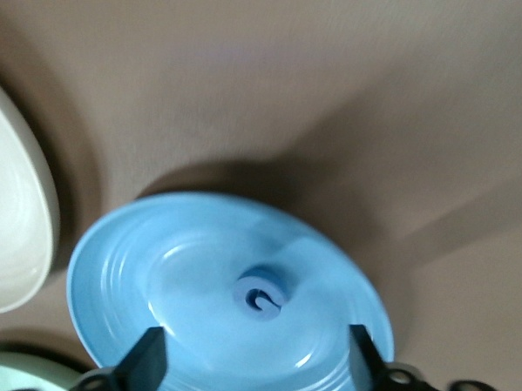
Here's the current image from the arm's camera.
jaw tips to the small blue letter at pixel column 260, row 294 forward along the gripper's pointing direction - 30 millimetres
